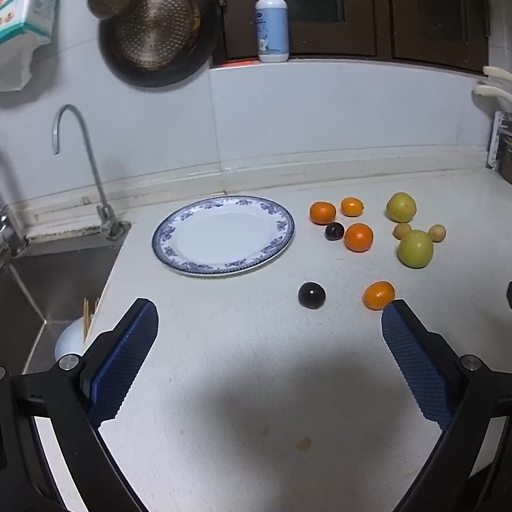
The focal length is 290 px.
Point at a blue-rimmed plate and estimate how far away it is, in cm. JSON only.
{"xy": [224, 235], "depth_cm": 43.8}
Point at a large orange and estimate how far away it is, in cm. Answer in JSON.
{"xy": [359, 237], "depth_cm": 37.1}
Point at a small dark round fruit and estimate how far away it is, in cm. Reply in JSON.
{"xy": [311, 296], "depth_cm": 30.0}
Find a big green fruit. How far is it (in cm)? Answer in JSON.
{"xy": [414, 250], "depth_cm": 33.0}
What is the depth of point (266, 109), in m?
0.52
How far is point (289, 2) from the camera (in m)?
0.48
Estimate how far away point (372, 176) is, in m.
0.60
